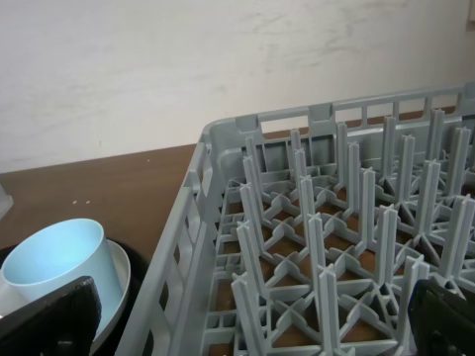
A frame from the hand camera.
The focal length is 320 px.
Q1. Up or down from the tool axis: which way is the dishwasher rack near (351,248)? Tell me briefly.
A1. Shift down.

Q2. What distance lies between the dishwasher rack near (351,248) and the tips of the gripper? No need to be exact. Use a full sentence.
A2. The Euclidean distance from the gripper fingertips to the dishwasher rack near (351,248) is 235 millimetres.

